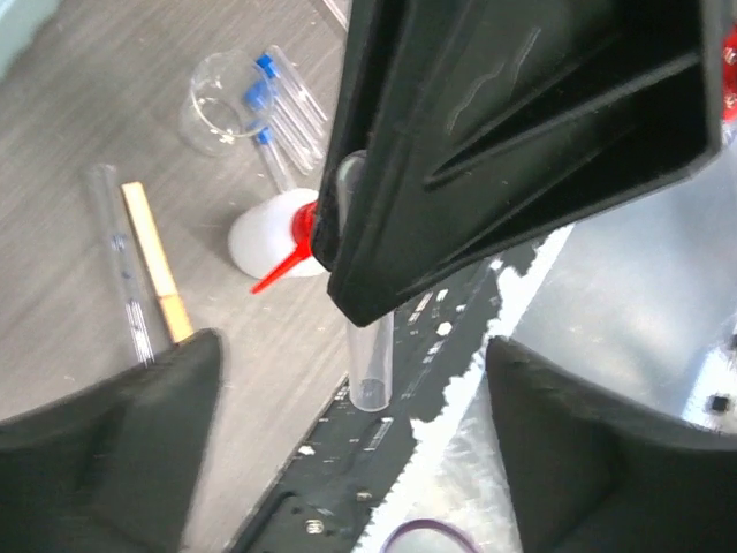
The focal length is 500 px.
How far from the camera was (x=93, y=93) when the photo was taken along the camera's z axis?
0.35 m

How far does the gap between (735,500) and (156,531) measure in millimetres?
99

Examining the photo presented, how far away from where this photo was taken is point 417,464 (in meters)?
0.48

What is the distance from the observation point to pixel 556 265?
58.4 cm

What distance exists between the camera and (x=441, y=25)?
75mm

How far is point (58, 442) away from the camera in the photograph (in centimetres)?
6.8

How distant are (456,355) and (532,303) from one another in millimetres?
120

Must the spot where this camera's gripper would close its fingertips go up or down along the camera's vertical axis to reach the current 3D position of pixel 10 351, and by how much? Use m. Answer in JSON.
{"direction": "down", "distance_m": 0.032}

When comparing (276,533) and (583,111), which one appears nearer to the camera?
(583,111)

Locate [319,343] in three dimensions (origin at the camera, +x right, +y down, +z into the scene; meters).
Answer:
(-0.043, 0.059, 0.437)

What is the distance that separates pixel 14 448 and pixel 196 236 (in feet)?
1.13

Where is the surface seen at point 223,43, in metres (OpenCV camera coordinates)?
(-0.118, -0.190, 0.402)

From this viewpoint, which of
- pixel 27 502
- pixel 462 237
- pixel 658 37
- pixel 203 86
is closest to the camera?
pixel 27 502

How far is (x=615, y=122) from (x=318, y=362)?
36.3 cm

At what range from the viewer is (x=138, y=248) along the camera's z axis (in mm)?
364

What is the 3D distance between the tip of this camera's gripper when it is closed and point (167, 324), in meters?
0.26

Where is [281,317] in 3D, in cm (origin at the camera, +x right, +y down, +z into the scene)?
(-7.4, 3.5, 42.1)

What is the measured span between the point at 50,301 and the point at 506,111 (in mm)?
351

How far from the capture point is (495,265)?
0.54 m

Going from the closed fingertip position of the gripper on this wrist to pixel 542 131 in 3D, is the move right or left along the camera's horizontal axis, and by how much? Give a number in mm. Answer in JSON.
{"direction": "right", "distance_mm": 37}

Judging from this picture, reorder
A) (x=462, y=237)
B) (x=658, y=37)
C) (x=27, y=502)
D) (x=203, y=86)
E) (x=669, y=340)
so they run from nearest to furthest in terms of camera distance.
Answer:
(x=27, y=502), (x=658, y=37), (x=462, y=237), (x=203, y=86), (x=669, y=340)

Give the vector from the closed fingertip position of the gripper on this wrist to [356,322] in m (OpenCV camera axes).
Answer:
(0.003, -0.009, -0.038)

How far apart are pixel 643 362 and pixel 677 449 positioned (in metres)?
0.69

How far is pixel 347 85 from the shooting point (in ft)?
0.33

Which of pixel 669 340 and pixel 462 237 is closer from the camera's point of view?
pixel 462 237

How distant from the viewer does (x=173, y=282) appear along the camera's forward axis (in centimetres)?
37.8
